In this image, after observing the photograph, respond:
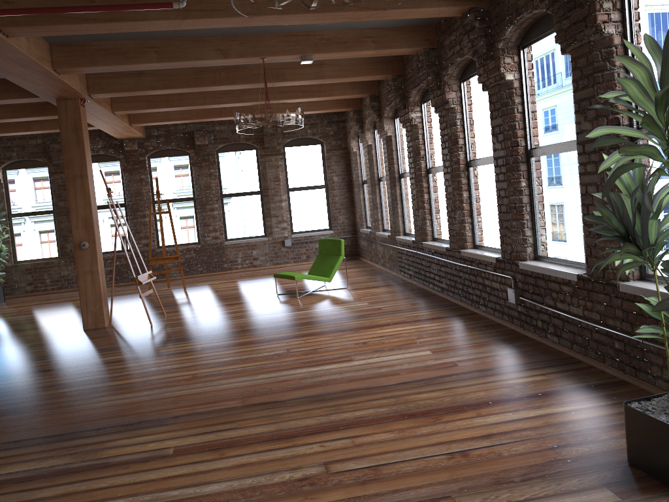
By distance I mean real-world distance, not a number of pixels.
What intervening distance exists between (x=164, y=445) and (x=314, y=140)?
10081 millimetres

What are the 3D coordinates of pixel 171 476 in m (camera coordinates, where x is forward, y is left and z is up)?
(3.26, 0.92, -1.42)

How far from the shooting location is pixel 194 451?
3551 mm

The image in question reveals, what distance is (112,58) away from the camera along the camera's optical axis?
20.8 feet

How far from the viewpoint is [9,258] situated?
12.1 m

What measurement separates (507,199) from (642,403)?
2.90m

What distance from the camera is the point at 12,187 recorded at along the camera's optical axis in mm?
12224

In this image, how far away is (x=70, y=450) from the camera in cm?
377

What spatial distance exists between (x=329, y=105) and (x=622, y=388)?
325 inches

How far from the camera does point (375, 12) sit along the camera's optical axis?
2722mm

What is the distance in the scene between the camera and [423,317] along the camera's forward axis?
6616mm

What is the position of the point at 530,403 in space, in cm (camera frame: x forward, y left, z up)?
(381, -129, -118)

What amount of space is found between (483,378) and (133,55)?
194 inches

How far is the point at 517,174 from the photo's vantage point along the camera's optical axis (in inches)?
215

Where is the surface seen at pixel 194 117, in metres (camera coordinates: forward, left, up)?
(10.75, 2.60, 1.97)

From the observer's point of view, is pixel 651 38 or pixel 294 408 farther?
pixel 294 408

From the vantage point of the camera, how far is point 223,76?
795cm

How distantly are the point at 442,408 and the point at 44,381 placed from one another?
3.82 metres

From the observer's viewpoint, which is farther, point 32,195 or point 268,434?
point 32,195

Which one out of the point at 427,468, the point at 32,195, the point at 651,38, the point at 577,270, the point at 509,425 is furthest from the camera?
the point at 32,195

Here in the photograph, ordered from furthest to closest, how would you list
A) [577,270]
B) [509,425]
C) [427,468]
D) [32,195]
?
[32,195] > [577,270] > [509,425] > [427,468]

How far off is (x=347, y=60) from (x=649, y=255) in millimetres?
6011

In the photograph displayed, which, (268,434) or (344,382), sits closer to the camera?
(268,434)
